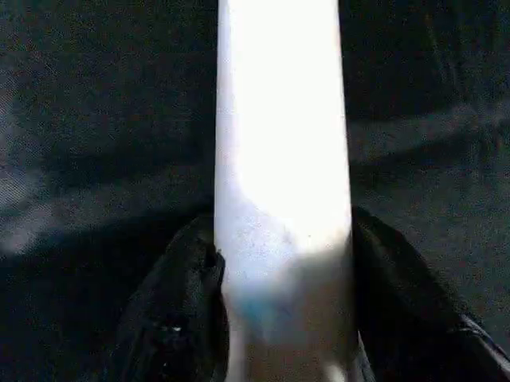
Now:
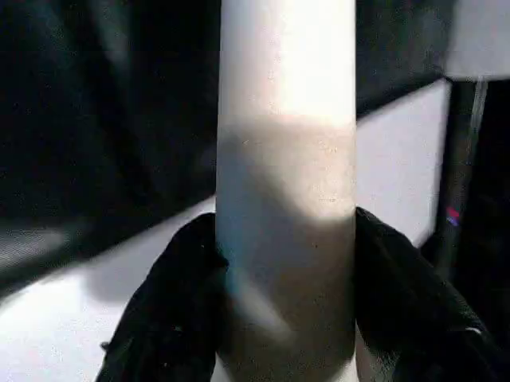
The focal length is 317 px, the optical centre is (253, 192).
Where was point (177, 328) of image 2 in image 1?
on the gripper
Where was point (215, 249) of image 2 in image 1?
on the gripper
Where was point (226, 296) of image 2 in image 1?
moved
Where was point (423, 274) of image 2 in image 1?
on the gripper
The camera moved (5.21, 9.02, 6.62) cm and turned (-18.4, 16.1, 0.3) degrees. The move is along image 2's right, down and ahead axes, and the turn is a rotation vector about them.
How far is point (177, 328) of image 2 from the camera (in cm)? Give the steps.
In image 1: it moves with the camera, so can't triangulate
Depth by eye ≈ 6.3 cm
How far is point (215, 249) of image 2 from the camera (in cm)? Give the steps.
In image 1: it moves with the camera, so can't triangulate
Depth by eye ≈ 8.9 cm
